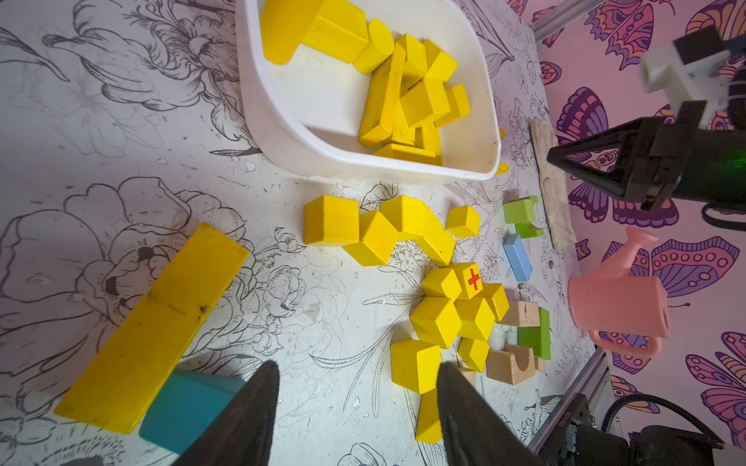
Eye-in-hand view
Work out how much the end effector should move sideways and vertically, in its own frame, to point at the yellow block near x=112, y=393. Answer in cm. Move 10.7 centimetres to the left and 2.3 centimetres down.
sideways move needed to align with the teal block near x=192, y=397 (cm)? Just about 8.2 centimetres to the left.
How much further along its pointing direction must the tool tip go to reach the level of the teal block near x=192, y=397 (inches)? That'd be 0.7 inches.
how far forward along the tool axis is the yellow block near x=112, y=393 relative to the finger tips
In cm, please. Something like 0.8 centimetres.
